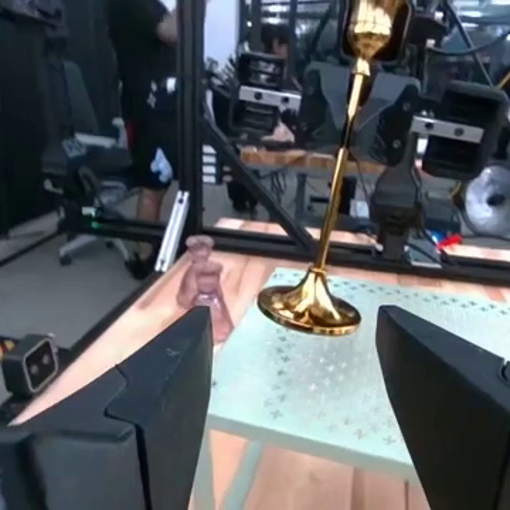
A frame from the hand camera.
Left or right: where is the holder near column 309, row 303 relative to the jaws?
right
If the end effector travels 70 millimeters straight along where it's pointed, does it stop short of the holder near column 309, row 303?
yes
